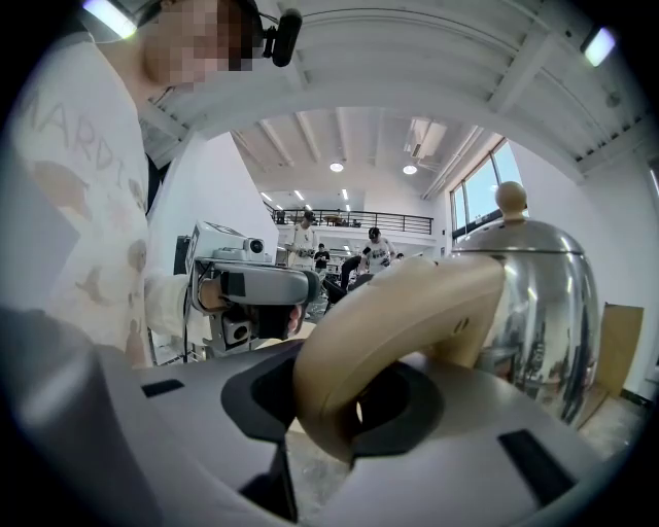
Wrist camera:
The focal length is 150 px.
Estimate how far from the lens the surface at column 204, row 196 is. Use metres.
2.16 metres
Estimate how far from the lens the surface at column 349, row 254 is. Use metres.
7.64 metres
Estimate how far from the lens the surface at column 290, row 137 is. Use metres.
5.36 metres
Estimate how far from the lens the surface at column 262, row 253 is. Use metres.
0.21 metres
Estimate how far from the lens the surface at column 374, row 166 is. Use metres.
6.45 metres
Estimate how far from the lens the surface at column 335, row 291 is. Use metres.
2.08 metres
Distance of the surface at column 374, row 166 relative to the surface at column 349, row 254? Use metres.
4.43 metres
